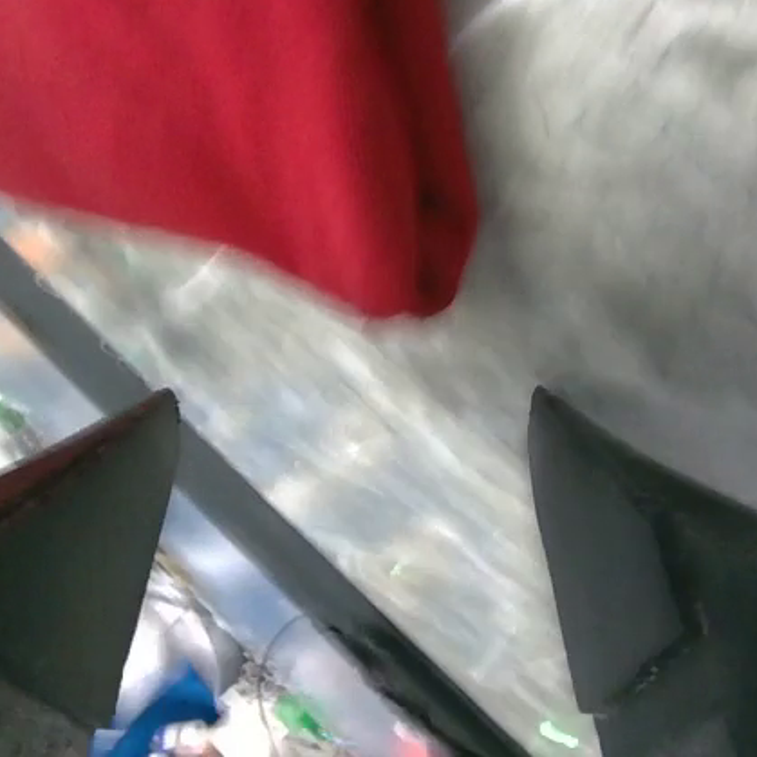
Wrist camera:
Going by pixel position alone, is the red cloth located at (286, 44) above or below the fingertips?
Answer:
Above
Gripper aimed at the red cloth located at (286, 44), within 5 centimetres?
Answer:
No
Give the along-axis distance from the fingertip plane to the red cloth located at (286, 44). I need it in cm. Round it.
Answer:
2 centimetres
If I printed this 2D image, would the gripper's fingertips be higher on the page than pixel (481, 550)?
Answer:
Yes
